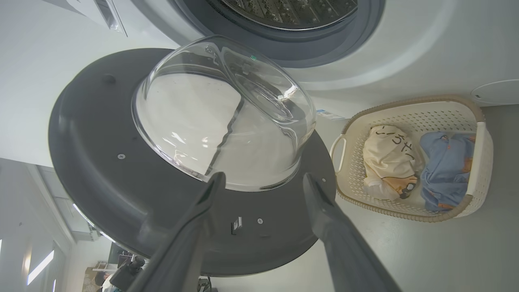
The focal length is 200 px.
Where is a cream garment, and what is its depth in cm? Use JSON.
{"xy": [389, 154], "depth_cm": 46.6}
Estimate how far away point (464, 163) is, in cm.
33.6
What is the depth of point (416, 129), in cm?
48.2
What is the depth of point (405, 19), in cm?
24.7
